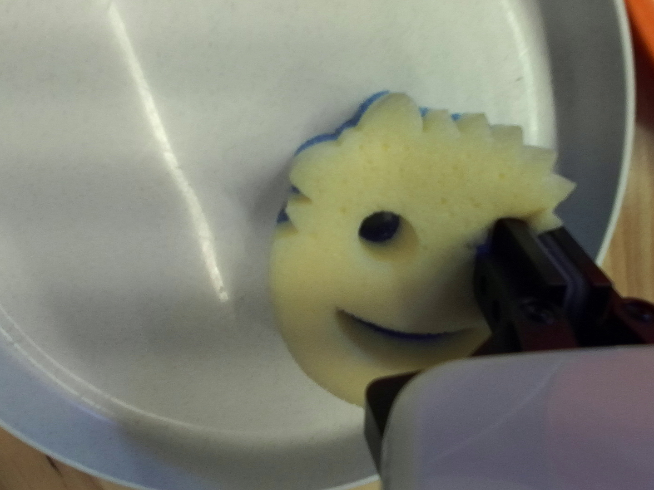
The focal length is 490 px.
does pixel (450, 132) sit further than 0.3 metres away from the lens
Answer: no
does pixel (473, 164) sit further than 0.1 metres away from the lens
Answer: yes
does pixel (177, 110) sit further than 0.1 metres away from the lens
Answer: yes
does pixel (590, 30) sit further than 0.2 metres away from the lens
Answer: no
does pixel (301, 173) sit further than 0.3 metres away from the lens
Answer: no
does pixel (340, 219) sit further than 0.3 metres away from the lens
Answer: no
